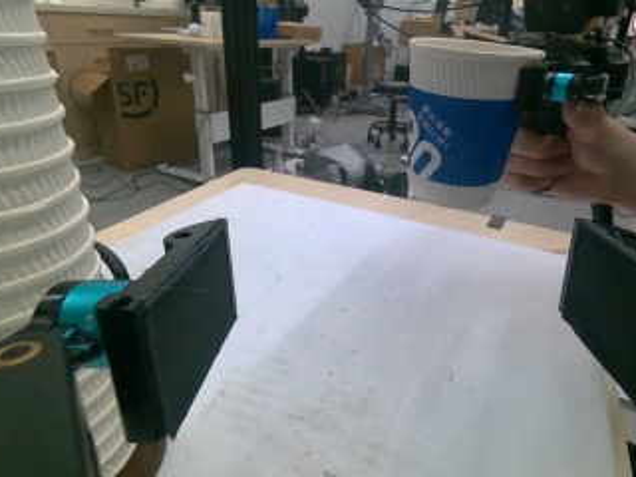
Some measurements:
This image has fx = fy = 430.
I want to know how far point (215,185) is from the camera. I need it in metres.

0.710 metres

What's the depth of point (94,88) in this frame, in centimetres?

244.4 centimetres

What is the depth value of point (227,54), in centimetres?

136.2 centimetres

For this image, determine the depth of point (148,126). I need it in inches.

101.3 inches

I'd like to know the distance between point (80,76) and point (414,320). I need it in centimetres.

277.7 centimetres

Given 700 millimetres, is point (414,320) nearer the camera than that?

yes

